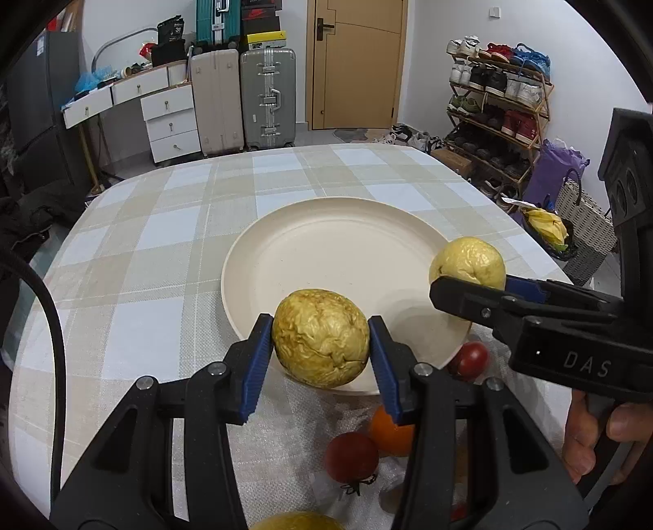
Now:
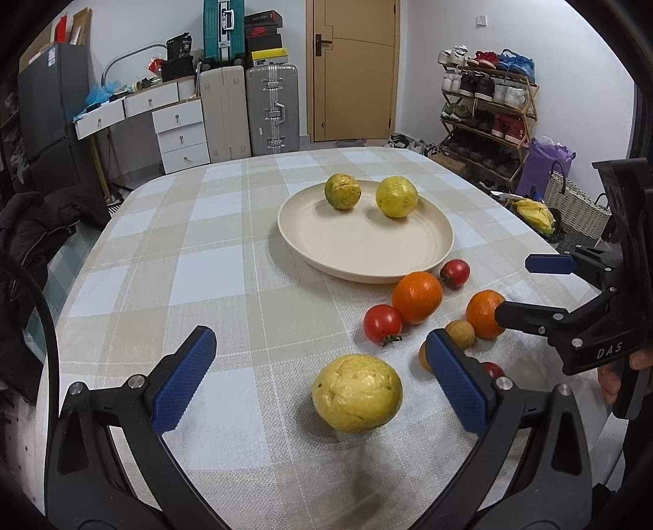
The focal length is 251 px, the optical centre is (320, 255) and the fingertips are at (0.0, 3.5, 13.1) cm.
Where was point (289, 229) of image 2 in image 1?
[239, 279]
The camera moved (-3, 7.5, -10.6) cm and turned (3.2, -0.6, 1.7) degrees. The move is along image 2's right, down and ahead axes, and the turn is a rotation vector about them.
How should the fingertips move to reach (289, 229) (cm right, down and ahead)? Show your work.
Same point in image 1: (239, 279)
Lens distortion: small
Corrected for the turn = (239, 279) rotated by (-3.2, 0.6, -1.7) degrees = (242, 296)
Disparity in y = 296 - 229 = 67 px
Pixels from centre = 296 - 255 = 41 px
Depth = (focal length * move down - pixels from centre * move ahead) / disparity = (251 * 7.5 - 41 * (-10.6)) / 67 = (1882.5 - (-434.6)) / 67 = 2317.1 / 67 = 34.6 cm
Right of the camera = (x - centre x) * depth / focal length = (289 - 320) * 34.6 / 251 = -4.3 cm
Down from the camera = (y - centre y) * depth / focal length = (229 - 255) * 34.6 / 251 = -3.6 cm
From the fingertips = (right, down, depth) - fingertips = (-4.3, -3.6, 34.6) - (0.0, 3.5, 13.1) = (-4.3, -7.1, 21.5) cm
Would closing now pinch that exact spot? no
